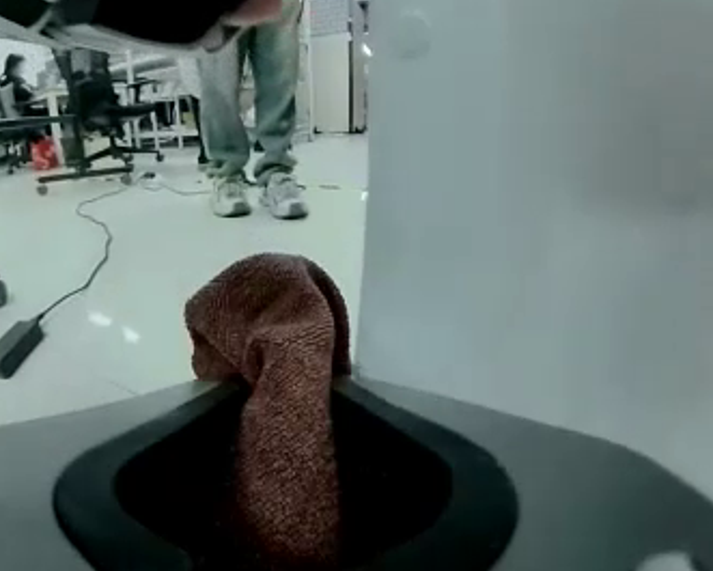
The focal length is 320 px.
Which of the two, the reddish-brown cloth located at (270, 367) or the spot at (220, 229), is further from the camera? the spot at (220, 229)
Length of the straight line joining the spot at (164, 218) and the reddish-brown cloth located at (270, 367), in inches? 44 in
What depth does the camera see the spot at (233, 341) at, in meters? 0.08 m
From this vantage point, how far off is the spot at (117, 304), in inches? 21 in
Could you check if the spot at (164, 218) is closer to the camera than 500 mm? no
